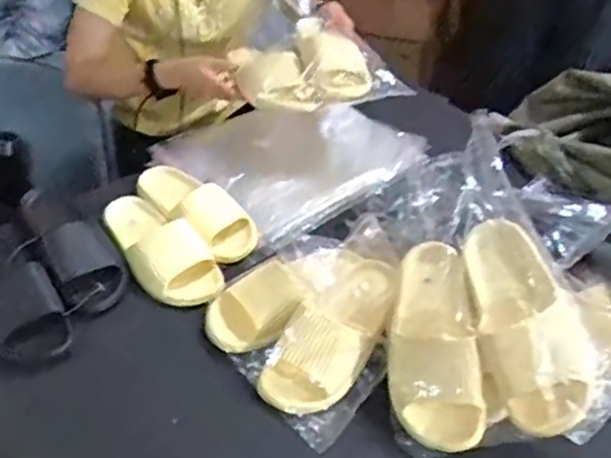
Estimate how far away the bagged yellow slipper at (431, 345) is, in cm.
80.7
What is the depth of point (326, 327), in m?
0.82
